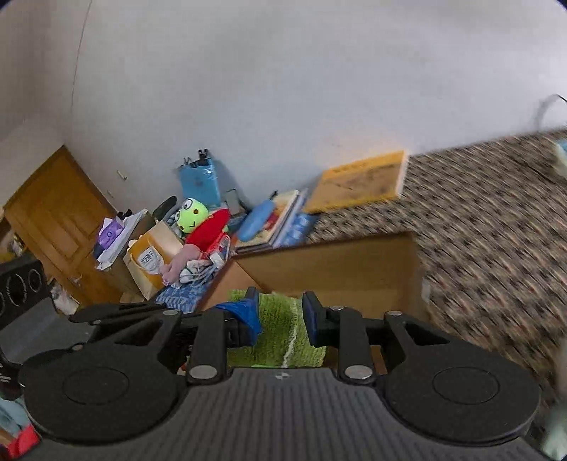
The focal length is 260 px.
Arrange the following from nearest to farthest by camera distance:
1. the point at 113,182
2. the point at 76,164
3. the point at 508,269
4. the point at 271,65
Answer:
the point at 508,269
the point at 271,65
the point at 113,182
the point at 76,164

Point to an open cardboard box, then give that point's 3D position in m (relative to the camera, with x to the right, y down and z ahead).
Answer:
[354, 270], at (0.099, 0.056, 0.357)

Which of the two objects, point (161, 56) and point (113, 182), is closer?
point (161, 56)

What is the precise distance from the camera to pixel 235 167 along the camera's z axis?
95.8 cm

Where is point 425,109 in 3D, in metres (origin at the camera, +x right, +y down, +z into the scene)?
(0.323, -0.273, 0.494)

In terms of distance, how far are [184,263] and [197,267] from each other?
49mm

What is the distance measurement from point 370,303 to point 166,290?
773mm

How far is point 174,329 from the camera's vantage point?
0.254 feet

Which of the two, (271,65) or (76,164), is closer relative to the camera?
(271,65)

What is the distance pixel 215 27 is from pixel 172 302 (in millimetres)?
847

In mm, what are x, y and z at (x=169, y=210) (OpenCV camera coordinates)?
(-470, -81, 1018)

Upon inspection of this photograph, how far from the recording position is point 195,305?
656 millimetres

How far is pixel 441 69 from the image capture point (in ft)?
1.33

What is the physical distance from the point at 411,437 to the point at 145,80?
1155 millimetres

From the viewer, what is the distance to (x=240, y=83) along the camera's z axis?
68.0cm

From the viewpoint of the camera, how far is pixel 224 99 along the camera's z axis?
29.45 inches

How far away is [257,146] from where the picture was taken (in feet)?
2.74

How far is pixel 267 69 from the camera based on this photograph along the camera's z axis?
2.005 ft
